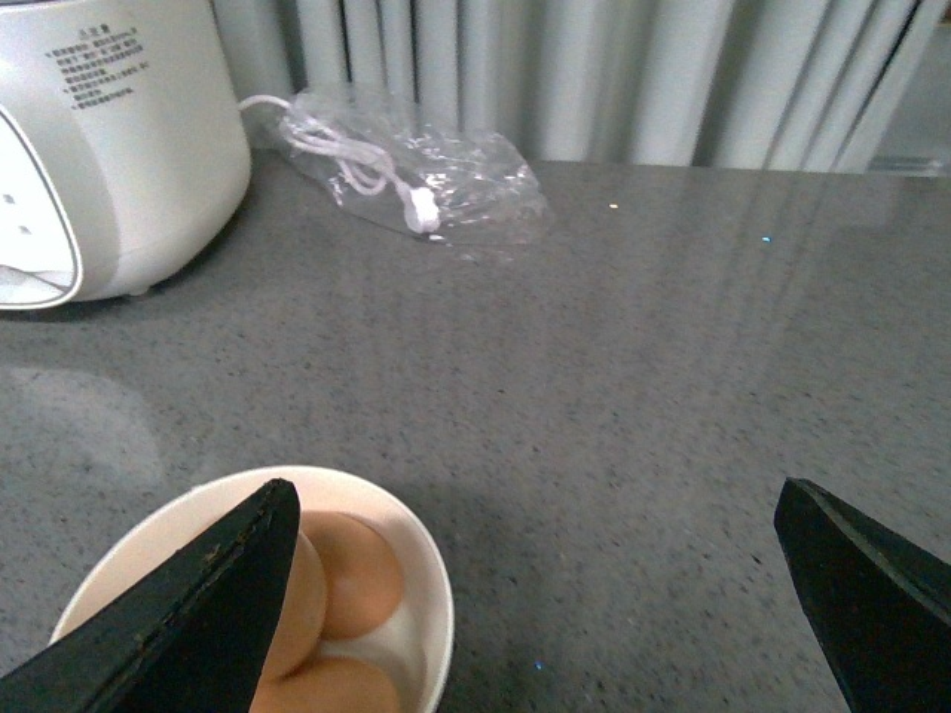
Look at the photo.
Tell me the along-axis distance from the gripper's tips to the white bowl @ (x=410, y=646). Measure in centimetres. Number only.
4.8

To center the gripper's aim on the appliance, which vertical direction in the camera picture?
up

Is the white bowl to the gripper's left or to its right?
left

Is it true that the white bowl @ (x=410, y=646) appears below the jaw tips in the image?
yes

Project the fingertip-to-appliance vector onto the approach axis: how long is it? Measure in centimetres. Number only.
24.3

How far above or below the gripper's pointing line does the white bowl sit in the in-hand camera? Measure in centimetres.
down: 11.2

